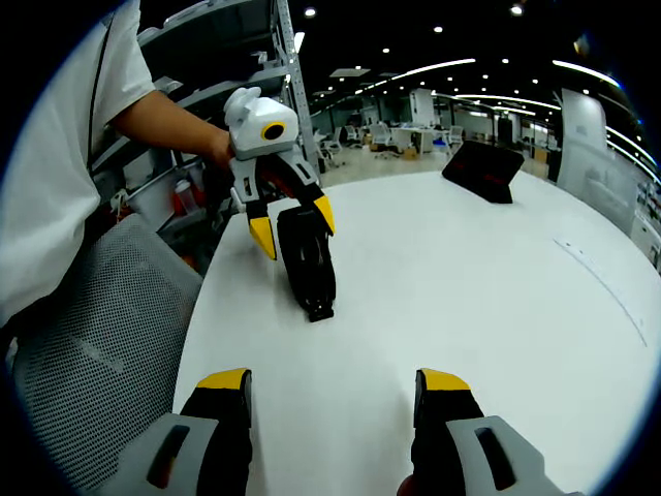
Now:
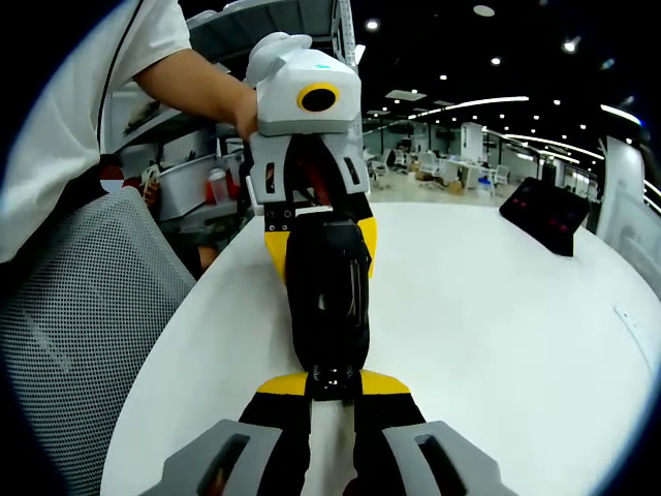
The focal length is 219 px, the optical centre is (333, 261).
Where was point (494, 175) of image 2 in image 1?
[448, 135]
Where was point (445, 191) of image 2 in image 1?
[400, 158]
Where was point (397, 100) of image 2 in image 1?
[341, 78]
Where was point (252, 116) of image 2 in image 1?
[226, 147]
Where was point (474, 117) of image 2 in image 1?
[422, 83]
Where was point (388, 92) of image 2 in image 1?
[332, 72]
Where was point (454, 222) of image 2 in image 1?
[400, 191]
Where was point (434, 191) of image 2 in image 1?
[389, 160]
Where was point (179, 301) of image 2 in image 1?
[193, 296]
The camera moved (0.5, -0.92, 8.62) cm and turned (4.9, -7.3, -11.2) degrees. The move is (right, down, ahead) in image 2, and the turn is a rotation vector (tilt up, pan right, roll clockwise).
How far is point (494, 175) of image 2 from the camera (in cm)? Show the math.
Match in image 1: (448, 135)
Lens distortion: too large to triangulate
Depth ≈ 394.9 cm
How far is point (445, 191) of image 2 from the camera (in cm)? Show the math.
Match in image 1: (400, 158)
Lens distortion: too large to triangulate
Depth ≈ 382.6 cm
